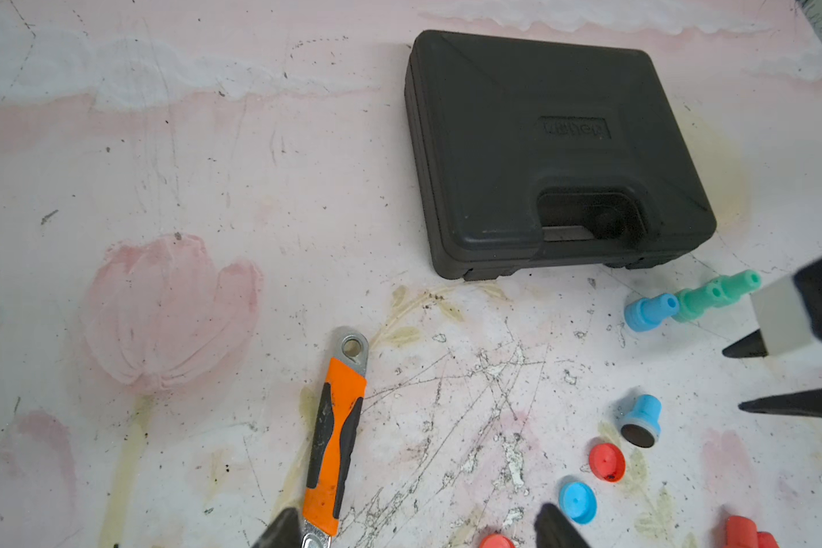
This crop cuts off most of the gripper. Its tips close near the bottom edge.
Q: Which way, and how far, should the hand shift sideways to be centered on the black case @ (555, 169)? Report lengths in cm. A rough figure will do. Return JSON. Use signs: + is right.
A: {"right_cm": 10}
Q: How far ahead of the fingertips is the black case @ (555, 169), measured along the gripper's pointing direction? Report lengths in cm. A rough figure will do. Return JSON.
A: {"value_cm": 24}
